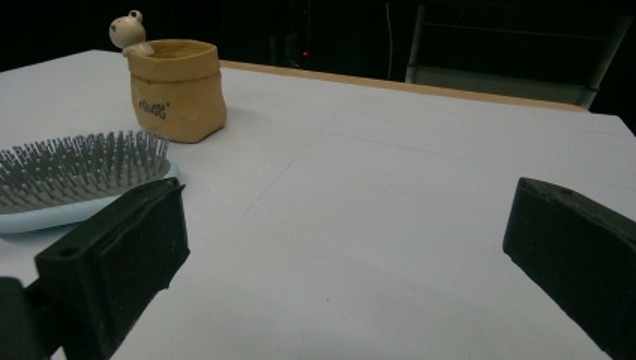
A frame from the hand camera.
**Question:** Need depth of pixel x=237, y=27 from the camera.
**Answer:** 144.7 cm

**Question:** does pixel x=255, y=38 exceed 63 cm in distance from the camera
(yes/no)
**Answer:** yes

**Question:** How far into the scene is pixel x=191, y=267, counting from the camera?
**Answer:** 18.0 cm

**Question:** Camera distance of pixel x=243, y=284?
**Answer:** 17.2 cm

